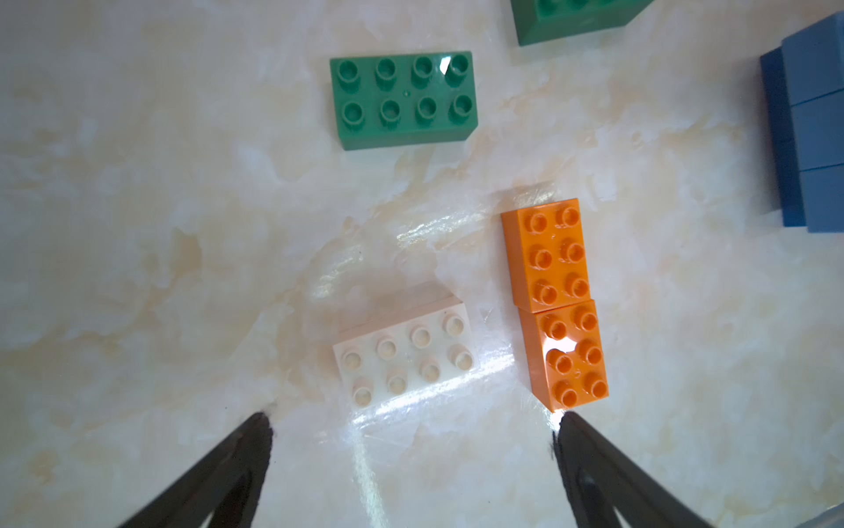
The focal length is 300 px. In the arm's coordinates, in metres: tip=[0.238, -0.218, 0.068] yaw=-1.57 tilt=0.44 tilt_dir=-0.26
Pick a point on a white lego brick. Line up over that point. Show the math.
White lego brick: pixel (411, 350)
Spot straight below the gripper: (406, 367)
Error right in the image ≈ 0.003 m
Error up in the image ≈ 0.008 m
Image right, in the arm's axes = (cos(yaw), sin(yaw)) = (cos(-1.57), sin(-1.57)) = (0.001, -1.000)
Image up, in the arm's axes = (-sin(yaw), cos(yaw)) = (1.000, 0.001)
Move = error right × image right + error up × image up = 0.003 × (0.001, -1.000) + 0.008 × (1.000, 0.001) = (0.008, -0.003) m
Goal = tip + move = (0.238, -0.218) + (0.008, -0.003) = (0.246, -0.221) m
Length of the move = √(0.008² + (-0.003)²) = 0.009 m
Lined up before the move (within 0.02 m)? 0.009 < 0.02, so yes
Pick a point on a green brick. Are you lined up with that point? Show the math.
Green brick: pixel (400, 103)
Spot straight below the gripper: (406, 367)
Error right in the image ≈ -0.002 m
Error up in the image ≈ 0.112 m
Image right, in the arm's axes = (cos(yaw), sin(yaw)) = (cos(-1.57), sin(-1.57)) = (0.001, -1.000)
Image up, in the arm's axes = (-sin(yaw), cos(yaw)) = (1.000, 0.001)
Move = error right × image right + error up × image up = -0.002 × (0.001, -1.000) + 0.112 × (1.000, 0.001) = (0.112, 0.002) m
Goal = tip + move = (0.238, -0.218) + (0.112, 0.002) = (0.350, -0.216) m
Length of the move = √(0.112² + 0.002²) = 0.112 m
Lined up (within 0.02 m)? 0.112 ≥ 0.02, so no
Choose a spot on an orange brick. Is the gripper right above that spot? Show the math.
Orange brick: pixel (561, 332)
Spot straight below the gripper: (406, 367)
Error right in the image ≈ 0.078 m
Error up in the image ≈ 0.014 m
Image right, in the arm's axes = (cos(yaw), sin(yaw)) = (cos(-1.57), sin(-1.57)) = (0.001, -1.000)
Image up, in the arm's axes = (-sin(yaw), cos(yaw)) = (1.000, 0.001)
Move = error right × image right + error up × image up = 0.078 × (0.001, -1.000) + 0.014 × (1.000, 0.001) = (0.014, -0.078) m
Goal = tip + move = (0.238, -0.218) + (0.014, -0.078) = (0.252, -0.296) m
Length of the move = √(0.014² + (-0.078)²) = 0.079 m
Lined up (within 0.02 m)? 0.079 ≥ 0.02, so no
